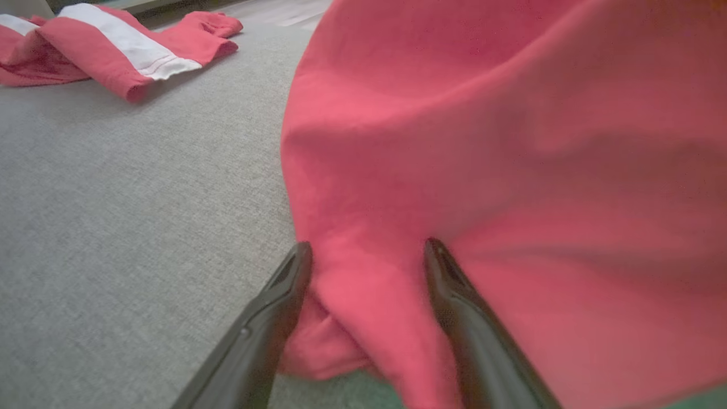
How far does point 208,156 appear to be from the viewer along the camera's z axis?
14.6 centimetres

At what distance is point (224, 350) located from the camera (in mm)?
64

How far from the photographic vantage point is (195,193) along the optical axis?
129mm

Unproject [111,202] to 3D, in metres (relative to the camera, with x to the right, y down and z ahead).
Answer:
(-0.121, -0.012, 0.130)

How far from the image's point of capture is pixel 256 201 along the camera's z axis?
12.4 cm

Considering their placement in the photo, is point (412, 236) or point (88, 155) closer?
point (412, 236)

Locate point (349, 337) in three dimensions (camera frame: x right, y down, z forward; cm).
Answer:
(-0.4, 3.3, 8.3)

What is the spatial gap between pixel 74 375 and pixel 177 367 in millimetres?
37

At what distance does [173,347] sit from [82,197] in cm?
10.6

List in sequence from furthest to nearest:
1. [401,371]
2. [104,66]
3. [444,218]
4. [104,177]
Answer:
[104,66]
[104,177]
[444,218]
[401,371]

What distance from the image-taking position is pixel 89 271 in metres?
0.108

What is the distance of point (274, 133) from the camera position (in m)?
0.156

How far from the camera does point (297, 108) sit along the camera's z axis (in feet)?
0.376

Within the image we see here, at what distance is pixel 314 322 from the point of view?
8.7cm

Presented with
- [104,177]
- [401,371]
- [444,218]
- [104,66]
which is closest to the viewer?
[401,371]

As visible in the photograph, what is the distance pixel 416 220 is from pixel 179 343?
8.9 centimetres

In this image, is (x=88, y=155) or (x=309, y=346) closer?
(x=309, y=346)

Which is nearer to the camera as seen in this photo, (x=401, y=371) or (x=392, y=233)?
(x=401, y=371)

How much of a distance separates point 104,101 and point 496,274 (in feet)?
0.908

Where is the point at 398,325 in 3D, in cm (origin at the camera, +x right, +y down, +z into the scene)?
(1.0, 2.9, 8.1)

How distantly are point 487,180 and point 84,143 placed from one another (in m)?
0.225

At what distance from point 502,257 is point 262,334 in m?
0.076

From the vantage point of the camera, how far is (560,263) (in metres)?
0.084
